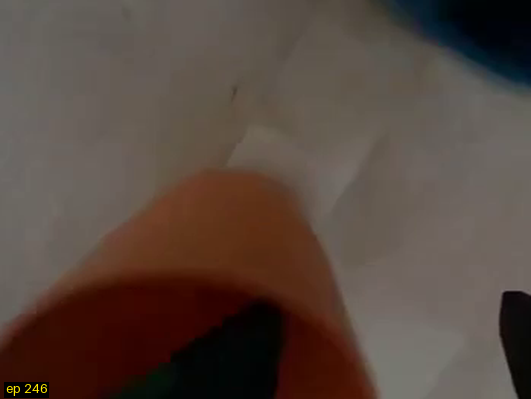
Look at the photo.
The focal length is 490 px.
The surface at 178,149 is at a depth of 7 inches.
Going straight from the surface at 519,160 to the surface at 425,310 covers 3 inches.
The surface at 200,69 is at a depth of 7 inches.
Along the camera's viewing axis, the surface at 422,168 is 7 inches out.
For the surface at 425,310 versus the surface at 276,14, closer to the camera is the surface at 276,14.
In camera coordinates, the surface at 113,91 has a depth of 7 inches.
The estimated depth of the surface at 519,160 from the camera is 7 inches.
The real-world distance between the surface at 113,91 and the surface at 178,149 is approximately 1 inch.
